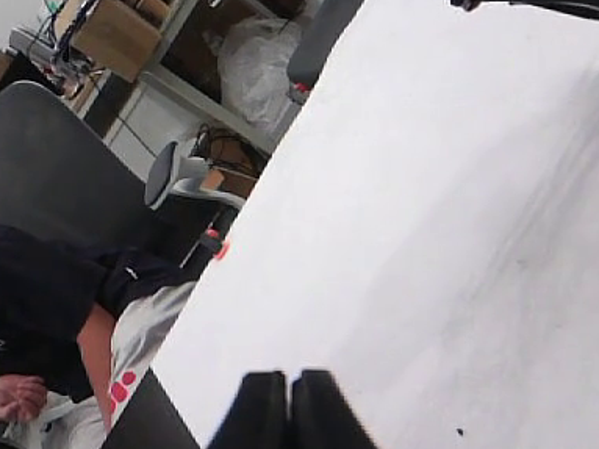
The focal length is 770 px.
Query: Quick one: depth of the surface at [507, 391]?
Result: 34.1 centimetres
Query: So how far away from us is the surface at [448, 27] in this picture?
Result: 56.9 centimetres
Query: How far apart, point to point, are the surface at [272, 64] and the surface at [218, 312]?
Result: 190.3 centimetres
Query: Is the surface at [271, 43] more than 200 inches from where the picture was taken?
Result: no
